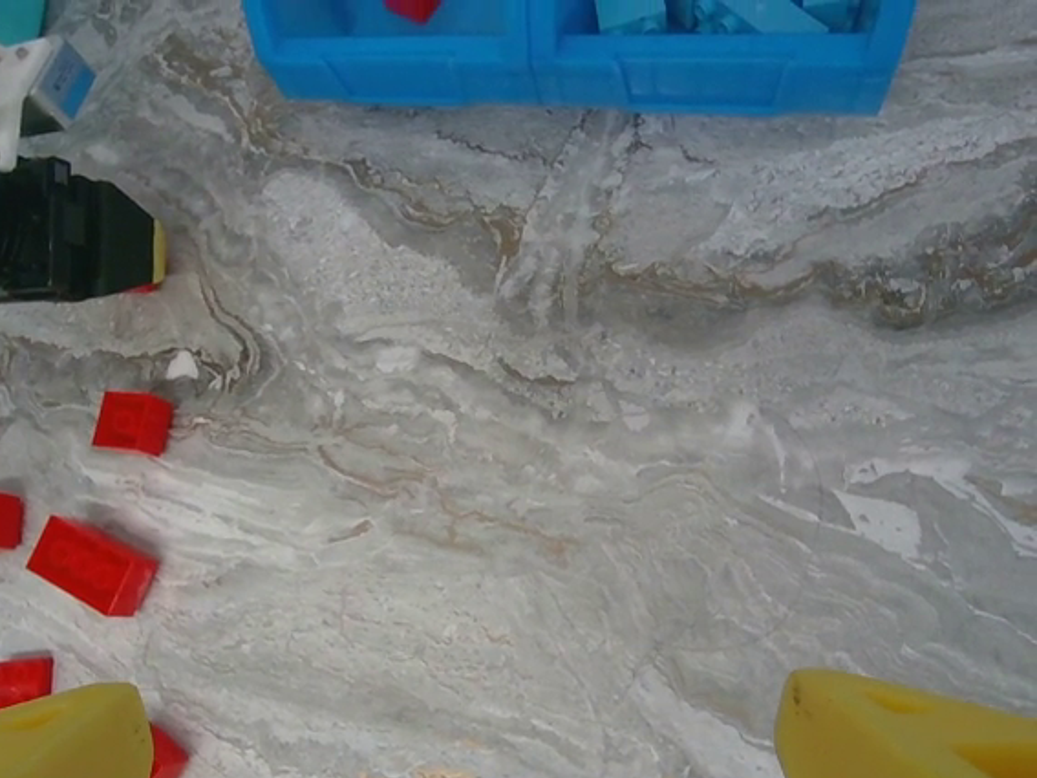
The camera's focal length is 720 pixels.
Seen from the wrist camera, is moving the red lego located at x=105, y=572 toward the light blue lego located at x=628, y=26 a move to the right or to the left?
Right
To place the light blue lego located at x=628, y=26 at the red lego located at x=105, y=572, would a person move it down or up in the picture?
Down
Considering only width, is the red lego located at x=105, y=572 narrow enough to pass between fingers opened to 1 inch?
No
